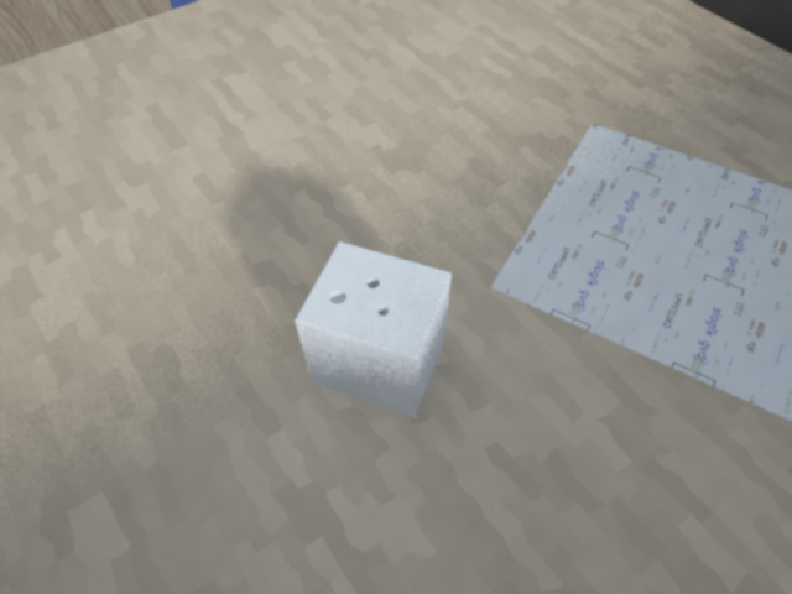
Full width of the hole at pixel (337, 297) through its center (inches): 0.4
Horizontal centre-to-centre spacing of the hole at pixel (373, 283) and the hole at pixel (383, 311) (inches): 0.8
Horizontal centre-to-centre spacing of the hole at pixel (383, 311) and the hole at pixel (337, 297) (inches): 1.1
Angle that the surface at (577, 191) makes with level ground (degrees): 0
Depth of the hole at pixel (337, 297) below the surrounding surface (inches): 0.2
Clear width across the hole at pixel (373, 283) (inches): 0.3
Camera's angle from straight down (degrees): 36
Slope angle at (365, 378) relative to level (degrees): 90
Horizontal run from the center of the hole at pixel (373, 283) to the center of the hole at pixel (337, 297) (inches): 0.9
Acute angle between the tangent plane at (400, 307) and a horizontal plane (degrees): 0
